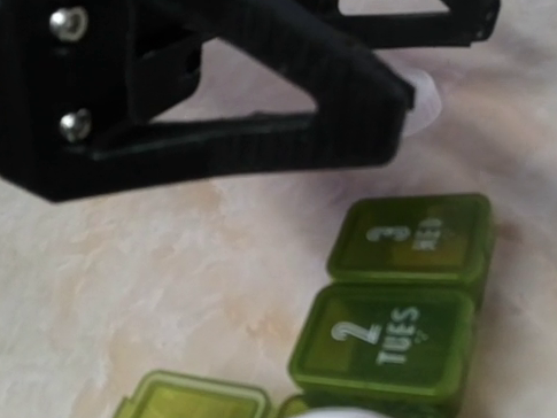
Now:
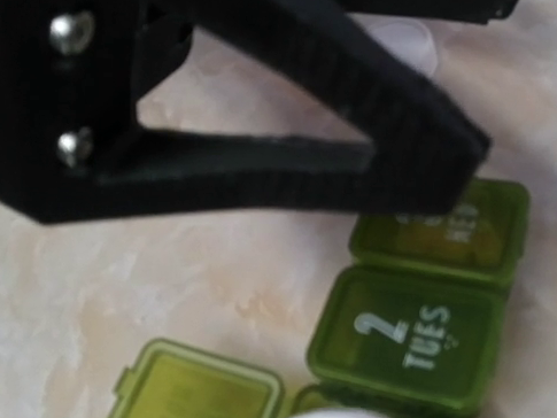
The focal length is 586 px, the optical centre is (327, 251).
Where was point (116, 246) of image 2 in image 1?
[146, 283]
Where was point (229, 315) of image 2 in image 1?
[239, 336]
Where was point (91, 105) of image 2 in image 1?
moved
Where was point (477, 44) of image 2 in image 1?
[478, 88]
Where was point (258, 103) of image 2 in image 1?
hidden
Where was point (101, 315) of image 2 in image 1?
[128, 342]
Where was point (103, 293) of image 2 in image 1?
[131, 323]
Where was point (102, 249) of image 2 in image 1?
[134, 287]
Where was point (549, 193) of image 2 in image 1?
[540, 210]
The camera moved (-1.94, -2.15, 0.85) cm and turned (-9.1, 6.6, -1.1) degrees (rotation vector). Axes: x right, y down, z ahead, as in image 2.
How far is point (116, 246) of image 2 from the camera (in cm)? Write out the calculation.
Same point in image 1: (146, 283)
Lens distortion: too large to triangulate
Estimated depth ≈ 20.0 cm
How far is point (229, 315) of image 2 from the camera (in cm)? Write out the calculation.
Same point in image 1: (239, 336)
Lens distortion: small
Without the rotation = (239, 336) rotated by (9.1, -6.6, 1.1) degrees = (169, 241)
Disparity in y = 241 − 315 = -74 px
Pixels from centre = 241 − 251 = -10 px
Depth = (focal length × move down − pixels from centre × move ahead) ÷ disparity = (586 × (-2.15) − (-10) × 0.85) ÷ (-74) = (-1259.9 − (-8.5)) ÷ (-74) = -1251.4 ÷ (-74) = 16.9 cm
